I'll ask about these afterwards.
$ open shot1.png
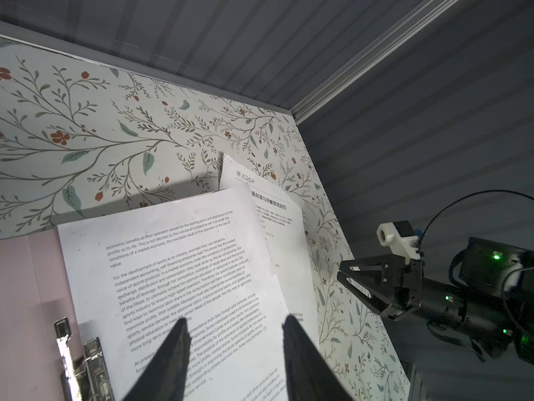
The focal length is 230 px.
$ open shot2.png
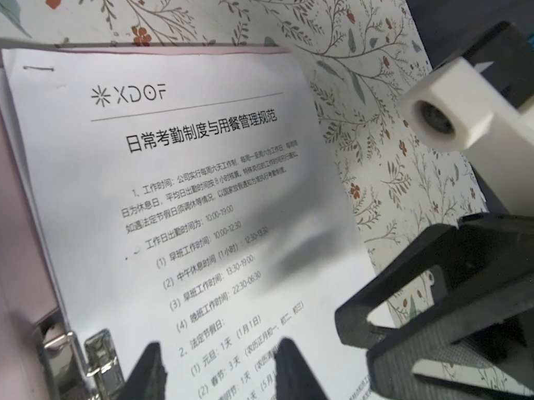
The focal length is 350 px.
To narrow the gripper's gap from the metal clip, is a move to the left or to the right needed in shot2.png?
left

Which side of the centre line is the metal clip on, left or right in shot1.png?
left

